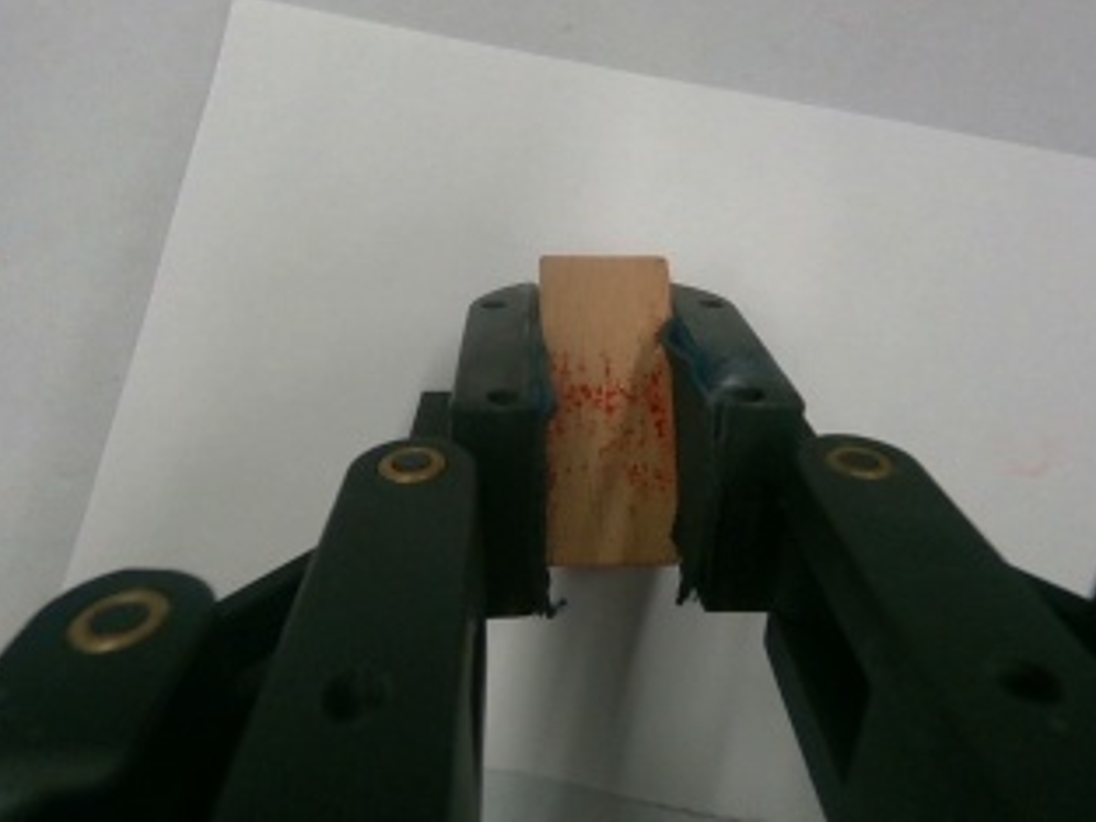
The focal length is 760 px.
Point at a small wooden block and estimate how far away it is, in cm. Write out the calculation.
Location: (607, 411)
Edges: (604, 255), (612, 563)
Apparent size = √((612 − 604)² + (563 − 255)²) = 308 px
True size ≈ 3.9 cm
Distance from the camera = focal length × true size / apparent size = 760 × 3.9 / 308 = 9.6 cm
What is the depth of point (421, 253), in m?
0.110
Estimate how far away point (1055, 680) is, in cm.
5.2
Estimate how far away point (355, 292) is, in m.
0.109
